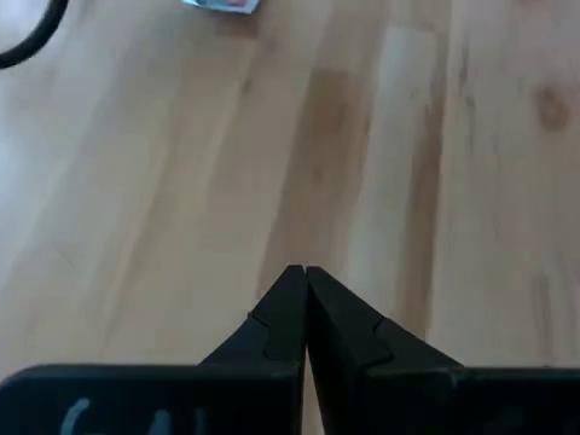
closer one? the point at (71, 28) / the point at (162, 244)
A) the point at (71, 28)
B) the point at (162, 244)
B
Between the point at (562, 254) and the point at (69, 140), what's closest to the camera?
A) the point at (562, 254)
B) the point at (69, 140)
A
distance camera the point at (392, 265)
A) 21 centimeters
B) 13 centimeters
A
